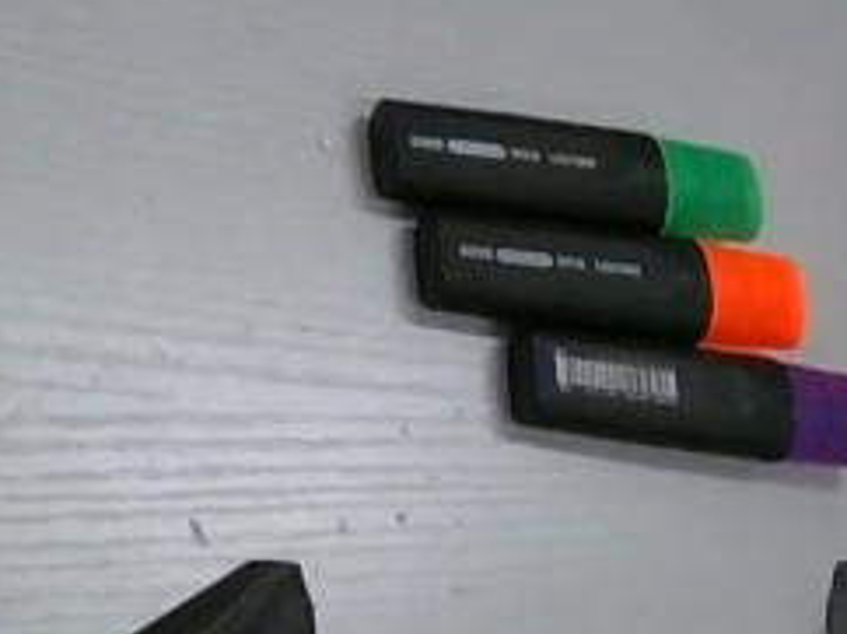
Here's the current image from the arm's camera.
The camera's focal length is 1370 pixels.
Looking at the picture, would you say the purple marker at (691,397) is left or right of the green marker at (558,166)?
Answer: right
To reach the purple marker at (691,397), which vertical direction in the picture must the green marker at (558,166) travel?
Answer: down
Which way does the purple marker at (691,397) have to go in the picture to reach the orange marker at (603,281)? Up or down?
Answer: up
